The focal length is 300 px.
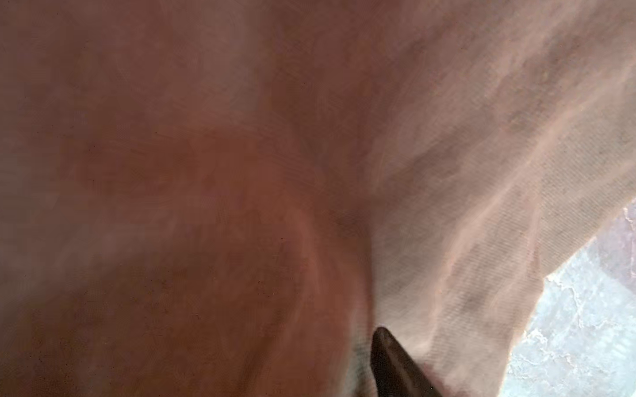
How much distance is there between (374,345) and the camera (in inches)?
3.76

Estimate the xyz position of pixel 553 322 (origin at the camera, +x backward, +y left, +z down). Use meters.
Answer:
(-0.255, -0.175, 0.086)

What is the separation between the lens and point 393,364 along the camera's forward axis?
0.274 ft

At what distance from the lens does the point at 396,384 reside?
8.1cm

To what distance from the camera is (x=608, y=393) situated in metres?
0.411

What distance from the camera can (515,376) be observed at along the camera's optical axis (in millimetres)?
253

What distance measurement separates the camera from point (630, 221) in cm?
26.6

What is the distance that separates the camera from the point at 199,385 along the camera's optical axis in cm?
9.2

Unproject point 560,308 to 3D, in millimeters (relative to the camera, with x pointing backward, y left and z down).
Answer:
(-253, -179, 76)

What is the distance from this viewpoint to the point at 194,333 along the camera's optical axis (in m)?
0.093

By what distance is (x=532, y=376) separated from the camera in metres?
0.271

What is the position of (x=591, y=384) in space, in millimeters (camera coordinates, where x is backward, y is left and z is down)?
(-363, -283, 180)
